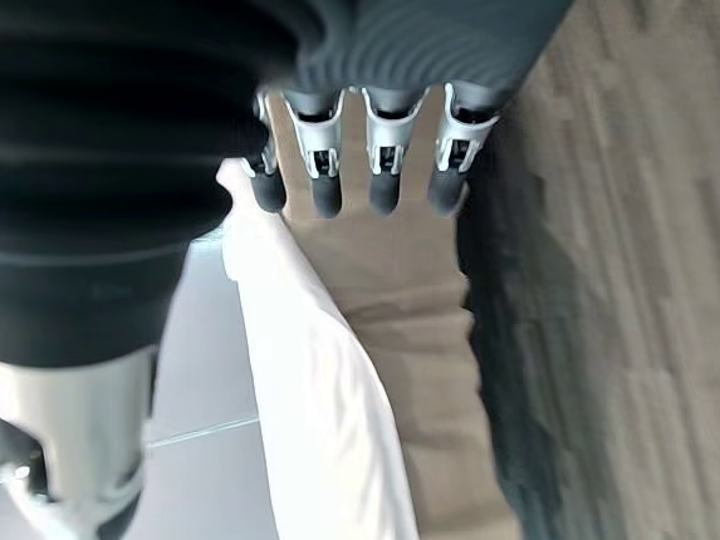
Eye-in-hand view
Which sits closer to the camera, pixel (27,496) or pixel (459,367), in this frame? pixel (27,496)
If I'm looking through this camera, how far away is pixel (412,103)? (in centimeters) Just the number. 14.3
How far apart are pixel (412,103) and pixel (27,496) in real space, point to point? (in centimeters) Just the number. 14.6
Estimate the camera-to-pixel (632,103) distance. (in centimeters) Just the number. 73.1
